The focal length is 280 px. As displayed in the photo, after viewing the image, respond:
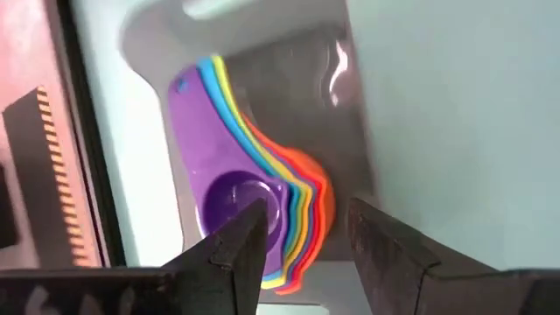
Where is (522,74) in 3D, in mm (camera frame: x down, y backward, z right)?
(-49, -162, 138)

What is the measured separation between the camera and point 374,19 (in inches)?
7.49

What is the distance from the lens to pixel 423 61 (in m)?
0.181

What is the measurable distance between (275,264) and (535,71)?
18.1 cm

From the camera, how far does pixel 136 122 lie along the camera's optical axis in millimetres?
283

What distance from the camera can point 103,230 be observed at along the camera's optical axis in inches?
11.66

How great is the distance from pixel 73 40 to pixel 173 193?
0.212 m

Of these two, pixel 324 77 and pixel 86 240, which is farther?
pixel 86 240

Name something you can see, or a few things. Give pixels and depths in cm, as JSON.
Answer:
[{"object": "grey translucent basket", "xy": [288, 87], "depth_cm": 21.7}, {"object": "measuring cups", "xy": [236, 166], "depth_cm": 15.0}]

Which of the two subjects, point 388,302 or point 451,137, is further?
point 451,137

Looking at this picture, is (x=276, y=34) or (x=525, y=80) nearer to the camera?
(x=525, y=80)

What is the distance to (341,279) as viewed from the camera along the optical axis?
0.211 meters

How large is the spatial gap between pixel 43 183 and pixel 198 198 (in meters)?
0.301

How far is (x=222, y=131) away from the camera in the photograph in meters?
0.153

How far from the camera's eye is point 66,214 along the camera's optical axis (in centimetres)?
32.5

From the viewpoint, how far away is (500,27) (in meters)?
0.164

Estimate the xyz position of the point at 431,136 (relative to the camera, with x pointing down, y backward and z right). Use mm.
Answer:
(-15, -182, 96)

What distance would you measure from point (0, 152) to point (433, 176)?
0.504 meters
